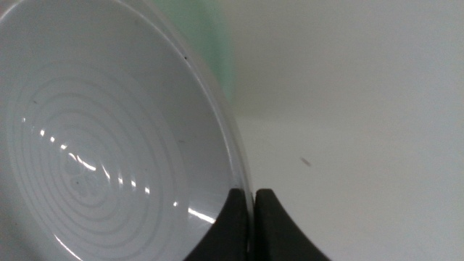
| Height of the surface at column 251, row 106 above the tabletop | 0 centimetres |
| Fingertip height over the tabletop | 13 centimetres |
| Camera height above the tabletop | 24 centimetres |
